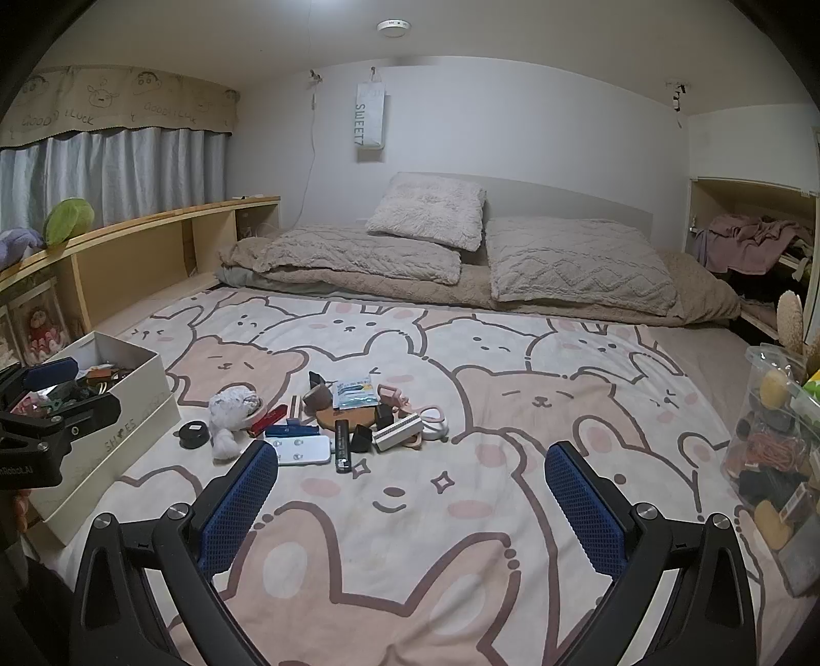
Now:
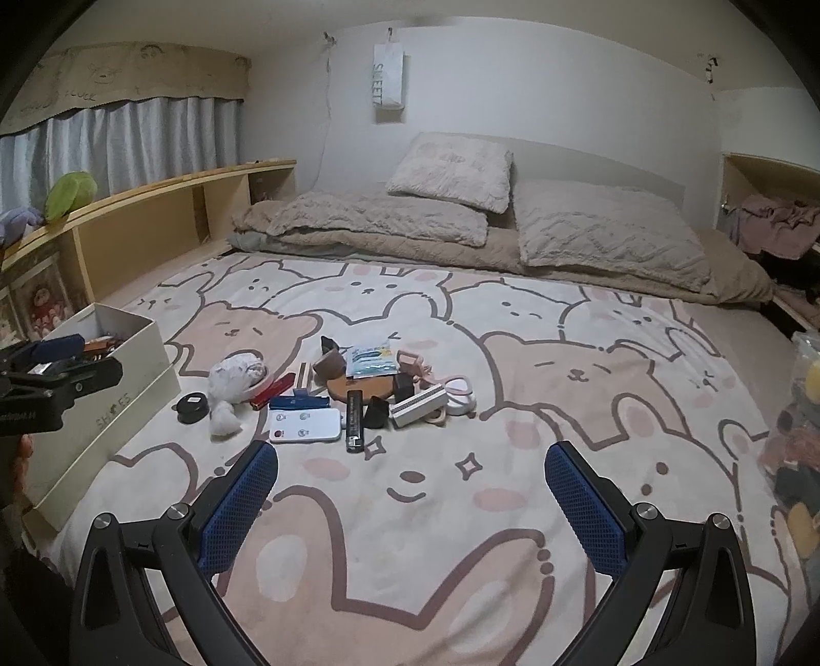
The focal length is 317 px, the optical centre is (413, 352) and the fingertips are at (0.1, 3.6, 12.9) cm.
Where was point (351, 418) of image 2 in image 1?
[340, 444]
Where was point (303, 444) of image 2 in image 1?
[298, 466]
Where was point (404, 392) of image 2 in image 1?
[384, 421]
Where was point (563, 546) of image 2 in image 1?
[527, 546]
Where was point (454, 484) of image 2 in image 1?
[431, 497]
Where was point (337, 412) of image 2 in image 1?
[327, 438]
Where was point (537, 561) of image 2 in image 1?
[504, 558]
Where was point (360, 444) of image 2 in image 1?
[348, 466]
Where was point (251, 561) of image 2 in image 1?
[258, 566]
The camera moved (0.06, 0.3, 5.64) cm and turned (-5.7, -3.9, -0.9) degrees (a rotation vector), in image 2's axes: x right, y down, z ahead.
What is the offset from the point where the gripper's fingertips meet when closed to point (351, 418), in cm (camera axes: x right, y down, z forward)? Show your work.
In image 1: (340, 444)
Lens distortion: too large to triangulate
Estimated depth ≈ 33.9 cm
Right of the camera ≈ -6.8 cm
Down from the camera ≈ 7.3 cm
From the fingertips = (right, down, depth) − fingertips = (-6.8, 7.3, 33.9) − (0.1, 3.6, 12.9) = (-6.9, 3.7, 21.0) cm
Between the fingers? no
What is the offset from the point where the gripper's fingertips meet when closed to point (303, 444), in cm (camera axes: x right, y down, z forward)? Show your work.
In image 1: (298, 466)
Lens distortion: too large to triangulate
Estimated depth ≈ 32.1 cm
Right of the camera ≈ -12.0 cm
Down from the camera ≈ 10.0 cm
From the fingertips = (right, down, depth) − fingertips = (-12.0, 10.0, 32.1) − (0.1, 3.6, 12.9) = (-12.1, 6.4, 19.2) cm
Between the fingers? no
